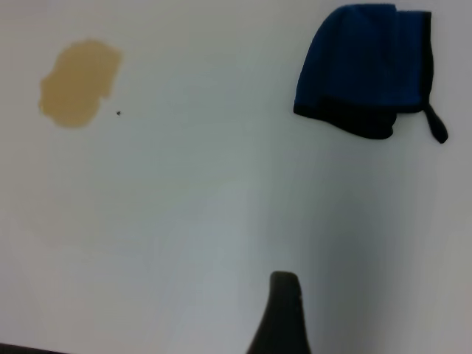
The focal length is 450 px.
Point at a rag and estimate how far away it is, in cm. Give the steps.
Location: (365, 63)
Opposite edges: (303, 66), (433, 74)
Span in pixels = sqrt((433 - 303)^2 + (74 - 66)^2) = 130 px
True span: about 13.0 cm
Depth = focal length * true span / span in pixels = 450 * 13.0 / 130 = 45.0 cm
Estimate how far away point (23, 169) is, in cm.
47.4
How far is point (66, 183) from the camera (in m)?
0.470
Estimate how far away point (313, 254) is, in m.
0.445
